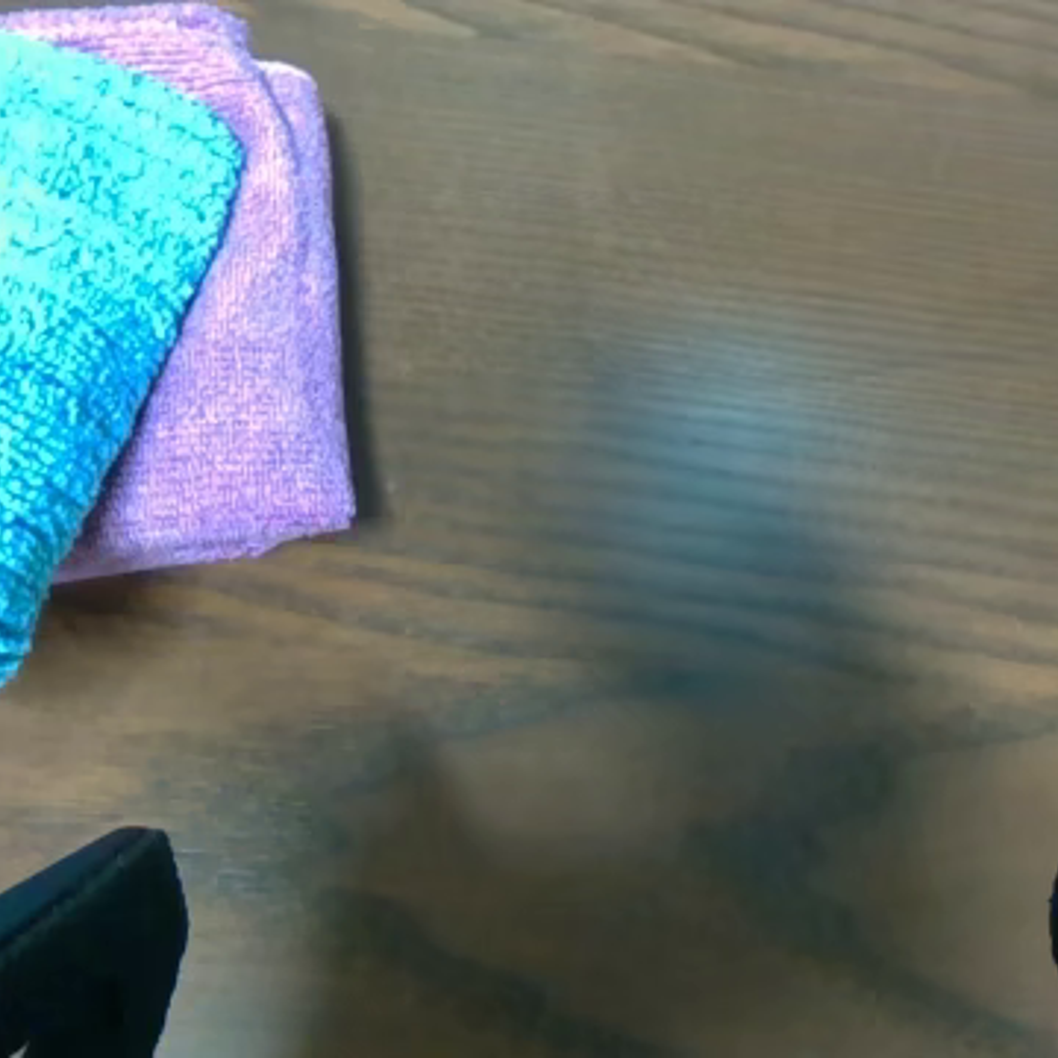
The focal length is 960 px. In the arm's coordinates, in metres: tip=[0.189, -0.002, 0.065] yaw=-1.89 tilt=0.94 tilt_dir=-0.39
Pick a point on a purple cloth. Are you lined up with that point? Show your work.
Purple cloth: pixel (230, 474)
Spot straight below the gripper: (547, 934)
Error right in the picture ≈ -0.059 m
Error up in the picture ≈ 0.071 m
Picture right, in the arm's axes = (cos(yaw), sin(yaw)) = (cos(-1.89), sin(-1.89)) = (-0.314, -0.949)
Picture up, in the arm's axes = (-sin(yaw), cos(yaw)) = (0.949, -0.314)
Move = error right × picture right + error up × picture up = -0.059 × (-0.314, -0.949) + 0.071 × (0.949, -0.314) = (0.086, 0.034) m
Target = tip + move = (0.189, -0.002) + (0.086, 0.034) = (0.275, 0.032) m
Length of the move = √(0.086² + 0.034²) = 0.092 m
Lined up (within 0.02 m)? 0.092 ≥ 0.02, so no
